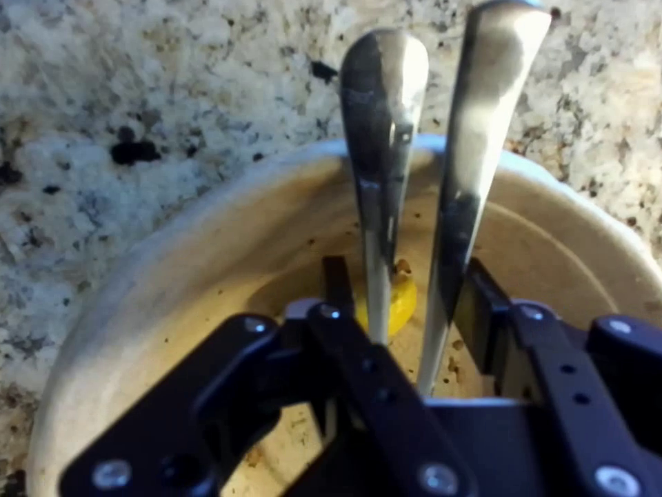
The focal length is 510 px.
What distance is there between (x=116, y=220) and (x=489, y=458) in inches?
6.24

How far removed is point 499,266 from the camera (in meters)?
0.18

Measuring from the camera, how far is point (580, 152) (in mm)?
215

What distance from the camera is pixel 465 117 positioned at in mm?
128

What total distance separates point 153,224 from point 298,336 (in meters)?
0.10

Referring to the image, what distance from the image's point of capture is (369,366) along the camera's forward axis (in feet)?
0.32

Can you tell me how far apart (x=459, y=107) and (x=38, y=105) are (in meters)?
0.15

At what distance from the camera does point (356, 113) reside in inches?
4.98

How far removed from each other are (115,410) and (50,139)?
10.3 centimetres

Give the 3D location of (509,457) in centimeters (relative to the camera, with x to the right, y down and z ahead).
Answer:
(2.9, 3.4, 8.4)

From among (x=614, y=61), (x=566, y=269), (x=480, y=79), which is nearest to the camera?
(x=480, y=79)

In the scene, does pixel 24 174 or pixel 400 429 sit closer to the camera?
pixel 400 429

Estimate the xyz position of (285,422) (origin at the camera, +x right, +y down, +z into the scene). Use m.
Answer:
(-0.018, 0.070, 0.203)

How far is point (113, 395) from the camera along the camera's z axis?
147 millimetres

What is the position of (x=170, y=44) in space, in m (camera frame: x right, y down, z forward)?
(-0.060, -0.076, 0.186)

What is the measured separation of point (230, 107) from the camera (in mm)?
191

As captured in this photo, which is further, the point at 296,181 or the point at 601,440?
the point at 296,181

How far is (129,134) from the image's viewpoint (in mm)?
188

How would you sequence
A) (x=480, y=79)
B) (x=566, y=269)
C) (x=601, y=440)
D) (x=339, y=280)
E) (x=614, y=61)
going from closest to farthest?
1. (x=601, y=440)
2. (x=480, y=79)
3. (x=339, y=280)
4. (x=566, y=269)
5. (x=614, y=61)

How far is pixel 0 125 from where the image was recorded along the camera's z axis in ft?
0.59

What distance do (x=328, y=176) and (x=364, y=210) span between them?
14 mm

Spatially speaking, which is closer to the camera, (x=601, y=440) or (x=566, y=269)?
(x=601, y=440)

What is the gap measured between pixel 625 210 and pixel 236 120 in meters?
0.17
